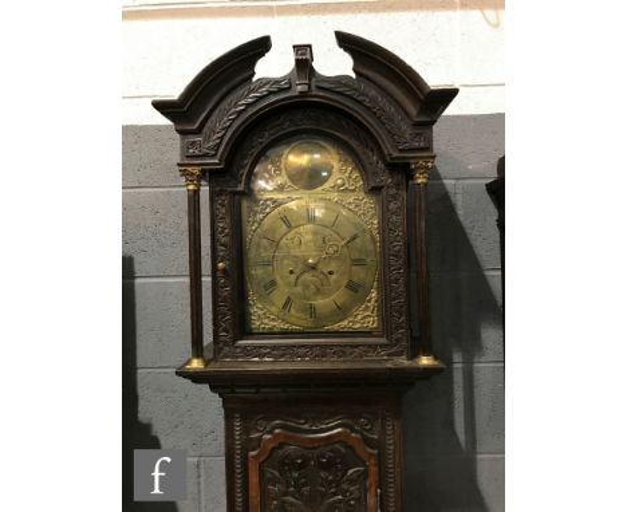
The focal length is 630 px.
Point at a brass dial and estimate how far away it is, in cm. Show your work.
Pixel: (311, 263)
Endpoints: (247, 270), (375, 255)
Apparent span = √((375 - 247)² + (270 - 255)²) = 129 px
Actual span ≈ 28.8 cm
Distance = focal length × actual span / apparent span = 630 × 28.8 / 129 = 140.7 cm
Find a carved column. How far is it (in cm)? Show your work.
Pixel: (421, 260)
Endpoints: (421, 158), (424, 365)
Apparent span = √((424 - 421)² + (365 - 158)²) = 207 px
Actual span ≈ 45.1 cm
Distance = focal length × actual span / apparent span = 630 × 45.1 / 207 = 137.3 cm
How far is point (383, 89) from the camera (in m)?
1.370
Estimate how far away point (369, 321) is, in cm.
139.5
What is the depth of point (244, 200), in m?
1.406
